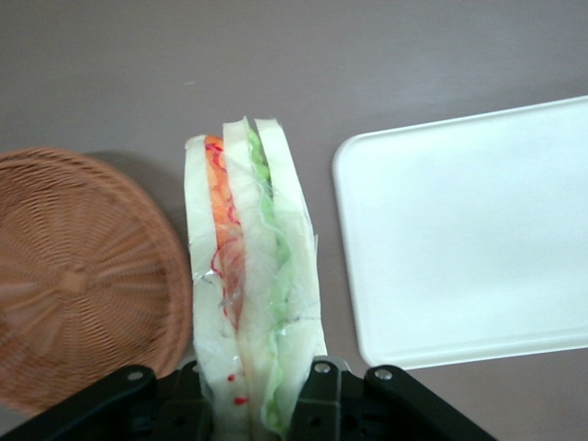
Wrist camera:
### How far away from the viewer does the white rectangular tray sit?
0.382m

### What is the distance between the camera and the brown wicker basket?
0.399m

